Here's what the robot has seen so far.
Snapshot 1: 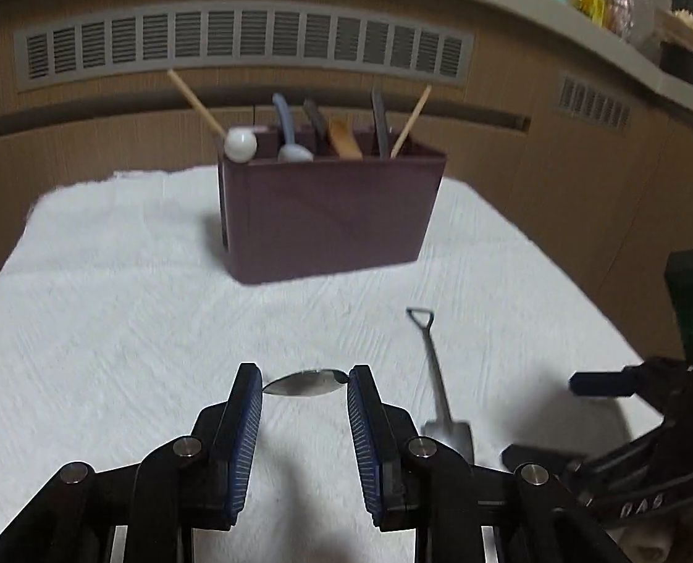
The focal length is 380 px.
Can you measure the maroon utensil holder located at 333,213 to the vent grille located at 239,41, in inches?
10.0 in
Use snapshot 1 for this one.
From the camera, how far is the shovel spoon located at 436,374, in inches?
10.2 in
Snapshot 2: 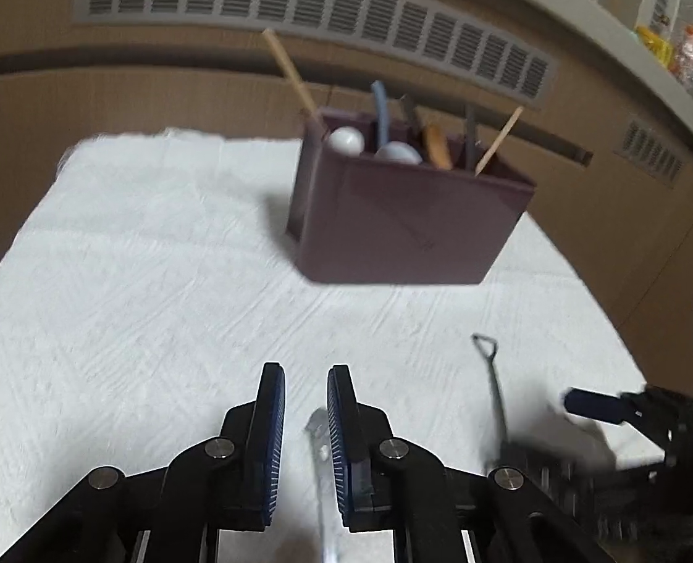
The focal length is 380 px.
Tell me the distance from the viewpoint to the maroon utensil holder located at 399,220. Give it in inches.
10.2 in
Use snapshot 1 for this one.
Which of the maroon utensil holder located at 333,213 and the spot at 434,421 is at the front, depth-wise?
The spot at 434,421
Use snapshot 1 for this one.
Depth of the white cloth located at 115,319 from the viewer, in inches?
9.6 in
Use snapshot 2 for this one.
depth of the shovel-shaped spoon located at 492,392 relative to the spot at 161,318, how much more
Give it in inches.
1.3 in
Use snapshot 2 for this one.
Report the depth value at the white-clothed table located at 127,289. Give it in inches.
8.8 in
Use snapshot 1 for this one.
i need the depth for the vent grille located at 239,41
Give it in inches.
14.0 in
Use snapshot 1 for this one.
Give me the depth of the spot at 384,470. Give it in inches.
2.8 in
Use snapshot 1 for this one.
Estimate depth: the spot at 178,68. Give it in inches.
13.8 in
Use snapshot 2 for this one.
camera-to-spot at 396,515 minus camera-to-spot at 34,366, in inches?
-3.7 in
